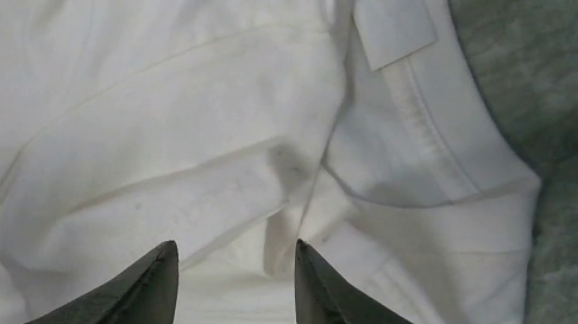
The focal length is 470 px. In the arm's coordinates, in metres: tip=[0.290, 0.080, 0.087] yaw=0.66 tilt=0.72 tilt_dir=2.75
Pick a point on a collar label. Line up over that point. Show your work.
Collar label: at (394, 18)
Going straight down, the gripper lands at: (306, 195)
Error right in the image: about 0.034 m
Error up in the image: about 0.076 m
Image right, in the arm's axes = (cos(yaw), sin(yaw)) = (cos(0.66), sin(0.66)) = (0.790, 0.613)
Image up, in the arm's axes = (-sin(yaw), cos(yaw)) = (-0.613, 0.790)
Move = error right * image right + error up * image up = 0.034 * (0.790, 0.613) + 0.076 * (-0.613, 0.790) = (-0.020, 0.081) m
Goal = tip + move = (0.290, 0.080) + (-0.020, 0.081) = (0.270, 0.161) m
Distance to move = sqrt((-0.020)^2 + 0.081^2) = 0.083 m
Already lined up (within 0.02 m)? 0.083 >= 0.02, so no
